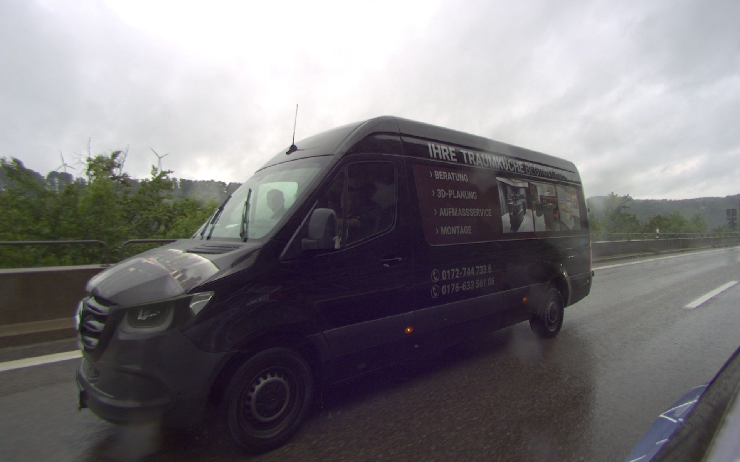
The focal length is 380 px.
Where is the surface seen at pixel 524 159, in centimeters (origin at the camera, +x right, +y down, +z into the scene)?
(205, -83, 492)

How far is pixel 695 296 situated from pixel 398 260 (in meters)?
8.63

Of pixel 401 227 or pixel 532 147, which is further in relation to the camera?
pixel 532 147

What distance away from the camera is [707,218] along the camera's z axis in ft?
185

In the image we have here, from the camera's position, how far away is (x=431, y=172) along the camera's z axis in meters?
3.77

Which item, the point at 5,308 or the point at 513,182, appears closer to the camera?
the point at 513,182

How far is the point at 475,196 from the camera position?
4196mm

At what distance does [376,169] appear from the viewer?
3308 millimetres

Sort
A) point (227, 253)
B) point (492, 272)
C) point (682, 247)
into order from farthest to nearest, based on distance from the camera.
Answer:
1. point (682, 247)
2. point (492, 272)
3. point (227, 253)

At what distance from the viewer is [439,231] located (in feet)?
12.0

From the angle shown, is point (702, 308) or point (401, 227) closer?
point (401, 227)

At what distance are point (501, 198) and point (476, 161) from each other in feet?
2.27

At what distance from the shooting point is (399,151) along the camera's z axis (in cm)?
349

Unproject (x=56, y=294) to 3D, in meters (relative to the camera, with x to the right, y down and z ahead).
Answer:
(-4.47, 0.94, 5.54)

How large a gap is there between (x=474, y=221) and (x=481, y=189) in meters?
0.39

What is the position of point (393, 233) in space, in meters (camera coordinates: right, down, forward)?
(0.27, 0.06, 3.62)

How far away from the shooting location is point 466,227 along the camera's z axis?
4.04m

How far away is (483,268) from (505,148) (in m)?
1.51

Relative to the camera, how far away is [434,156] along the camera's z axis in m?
3.74

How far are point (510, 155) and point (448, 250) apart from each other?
1.78m

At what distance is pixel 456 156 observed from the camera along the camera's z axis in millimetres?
4202

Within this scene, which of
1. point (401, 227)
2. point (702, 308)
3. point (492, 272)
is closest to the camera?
point (401, 227)

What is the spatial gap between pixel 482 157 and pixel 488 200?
47 centimetres
